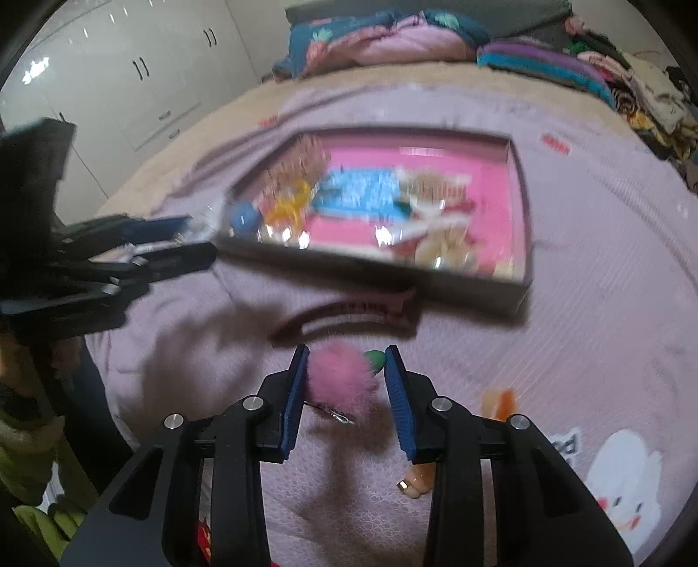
Find the depth of the point at (462,127).
1) 334 mm
2) 178 mm
Answer: 1
Of the point at (373,265) and the point at (404,417), which has the smaller depth?
1) the point at (373,265)
2) the point at (404,417)
Answer: 2
What is the depth value of the point at (447,153)?
1) 1653 mm
2) 292 mm
3) 927 mm
4) 520 mm
Answer: 2
What is the distance between the point at (337,358) and the point at (404,417), measured point to point?
1) 153 mm
2) 42 mm
3) 65 mm
4) 99 mm
Answer: 2
Work out how far the point at (294,232) is from the point at (166,410).
1) 116 mm
2) 39 mm
3) 200 mm
4) 67 mm
Answer: 3
Is the point at (337,358) in excess of 260 mm from the lens?
1) Yes
2) No
Answer: 2
I want to know how far the point at (166,410) is from the camera.
1) 610 mm
2) 325 mm
3) 173 mm
4) 92 mm
Answer: 3
